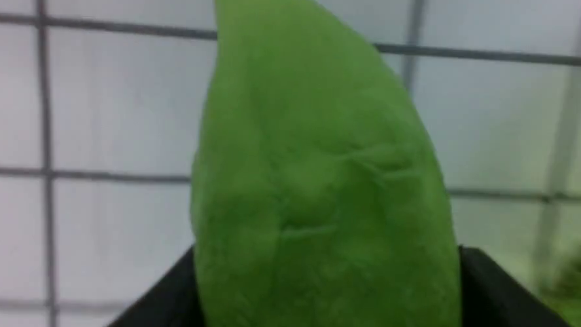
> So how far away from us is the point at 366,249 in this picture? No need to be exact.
Estimated at 9 centimeters.
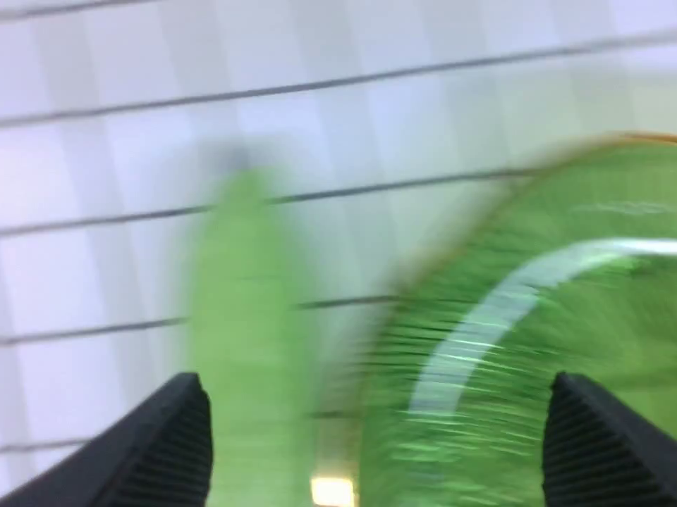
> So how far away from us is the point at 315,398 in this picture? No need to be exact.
Estimated at 23 centimeters.
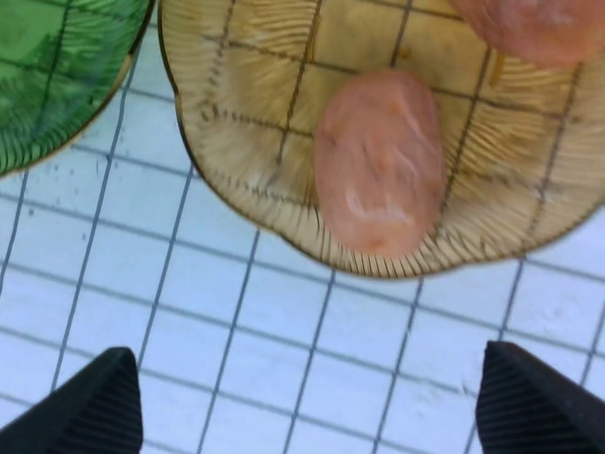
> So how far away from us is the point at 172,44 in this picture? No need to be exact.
Estimated at 32 centimeters.
